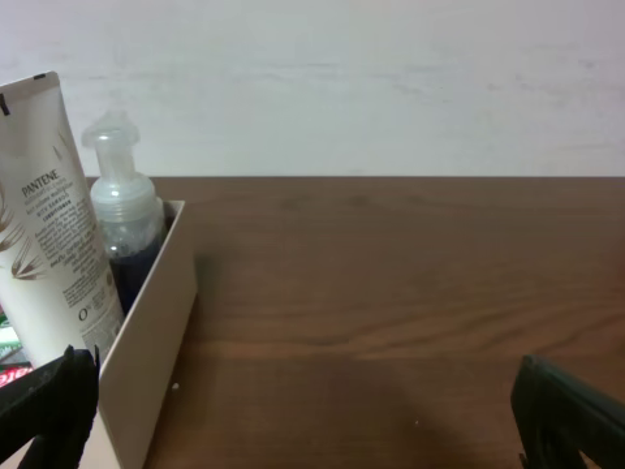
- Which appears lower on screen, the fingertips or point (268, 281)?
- the fingertips
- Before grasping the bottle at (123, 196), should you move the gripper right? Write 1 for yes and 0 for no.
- 0
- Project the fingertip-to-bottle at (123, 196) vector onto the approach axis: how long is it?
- approximately 18.8 centimeters
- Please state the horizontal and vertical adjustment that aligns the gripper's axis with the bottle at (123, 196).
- 11.9 centimeters left, 2.1 centimeters down
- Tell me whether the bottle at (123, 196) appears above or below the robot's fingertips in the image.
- above
